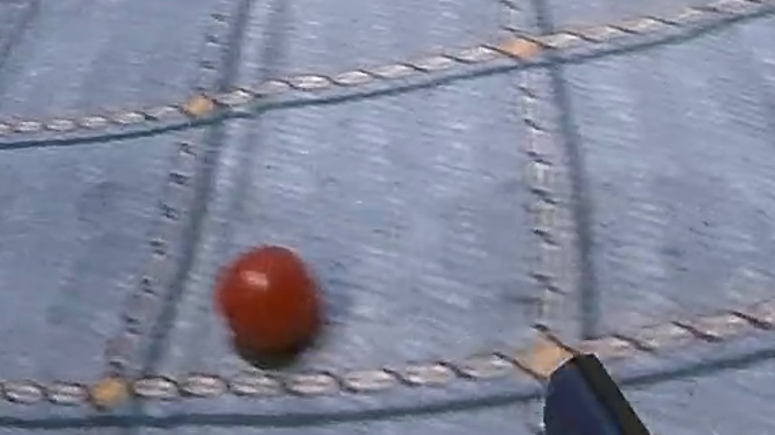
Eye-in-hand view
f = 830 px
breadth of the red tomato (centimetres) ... 2.9
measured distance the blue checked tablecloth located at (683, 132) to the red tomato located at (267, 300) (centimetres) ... 14.0
